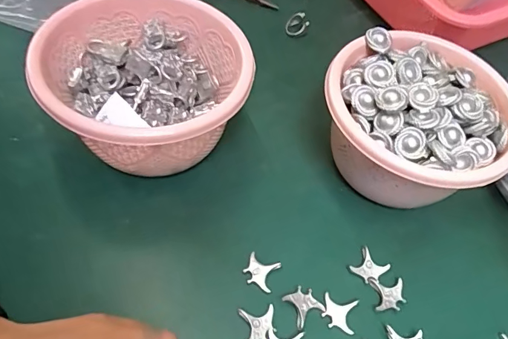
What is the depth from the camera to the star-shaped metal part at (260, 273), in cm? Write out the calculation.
Edges: (279, 262), (266, 293)
Actual span across the view ~ 2.5 cm
Apparent span = sqrt((279 - 266)**2 + (293 - 262)**2) = 34 px
Focal length ~ 420 px
Depth = focal length * actual span / apparent span = 420 * 2.5 / 34 = 30.9 cm
